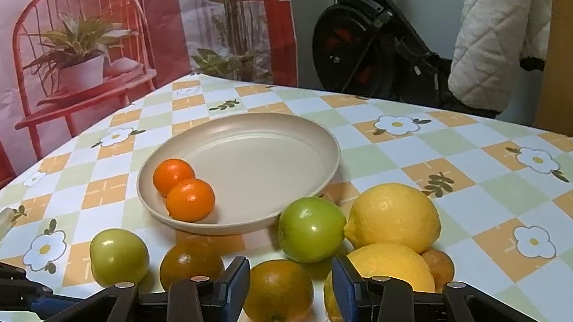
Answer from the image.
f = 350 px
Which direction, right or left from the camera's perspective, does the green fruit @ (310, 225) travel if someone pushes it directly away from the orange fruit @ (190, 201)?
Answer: right
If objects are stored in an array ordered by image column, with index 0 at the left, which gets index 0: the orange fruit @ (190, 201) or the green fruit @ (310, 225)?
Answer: the orange fruit
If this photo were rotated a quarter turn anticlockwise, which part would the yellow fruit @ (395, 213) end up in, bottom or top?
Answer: top
